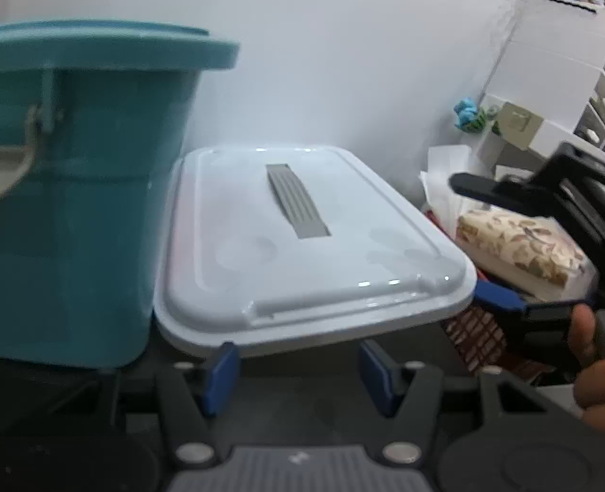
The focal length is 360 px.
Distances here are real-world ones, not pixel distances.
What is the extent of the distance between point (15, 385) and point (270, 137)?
0.345 m

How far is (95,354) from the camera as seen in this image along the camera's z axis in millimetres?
134

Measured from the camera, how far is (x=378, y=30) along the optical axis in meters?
0.338

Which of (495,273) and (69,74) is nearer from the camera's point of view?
(69,74)

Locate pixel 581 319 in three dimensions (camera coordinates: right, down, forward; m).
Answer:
(0.137, 0.034, 0.130)

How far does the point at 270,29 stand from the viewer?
0.318 metres

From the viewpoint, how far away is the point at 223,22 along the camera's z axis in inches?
11.91

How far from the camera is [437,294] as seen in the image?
18.5 centimetres

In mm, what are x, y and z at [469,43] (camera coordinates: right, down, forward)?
(212, -260, 359)

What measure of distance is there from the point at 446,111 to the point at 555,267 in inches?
10.35

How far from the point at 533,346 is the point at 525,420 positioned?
16.1 cm

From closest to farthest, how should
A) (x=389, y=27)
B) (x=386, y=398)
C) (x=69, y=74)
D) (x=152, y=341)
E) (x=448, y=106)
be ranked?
(x=69, y=74) → (x=386, y=398) → (x=152, y=341) → (x=389, y=27) → (x=448, y=106)

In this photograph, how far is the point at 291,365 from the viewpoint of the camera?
7.81 inches

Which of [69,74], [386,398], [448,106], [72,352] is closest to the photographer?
[69,74]

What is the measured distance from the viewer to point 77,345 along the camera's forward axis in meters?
0.127

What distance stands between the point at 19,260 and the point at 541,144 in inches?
16.62

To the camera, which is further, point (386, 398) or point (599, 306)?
point (599, 306)

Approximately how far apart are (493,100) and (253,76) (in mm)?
292

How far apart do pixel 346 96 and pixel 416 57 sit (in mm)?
102

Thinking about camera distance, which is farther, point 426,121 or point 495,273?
point 426,121

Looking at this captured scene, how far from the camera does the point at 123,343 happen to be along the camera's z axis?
0.136 meters

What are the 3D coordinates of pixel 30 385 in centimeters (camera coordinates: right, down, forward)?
(-13.3, 6.6, 12.4)

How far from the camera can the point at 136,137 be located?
0.082m
